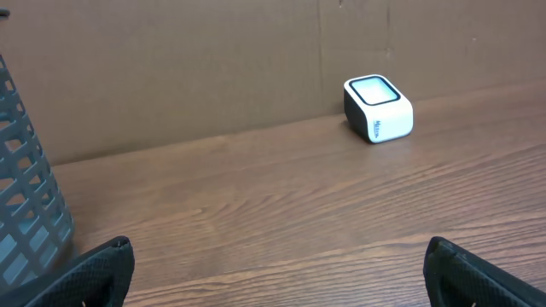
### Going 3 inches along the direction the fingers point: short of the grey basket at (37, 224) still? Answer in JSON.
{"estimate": true}

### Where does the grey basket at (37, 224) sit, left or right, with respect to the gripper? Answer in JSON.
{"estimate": "left"}

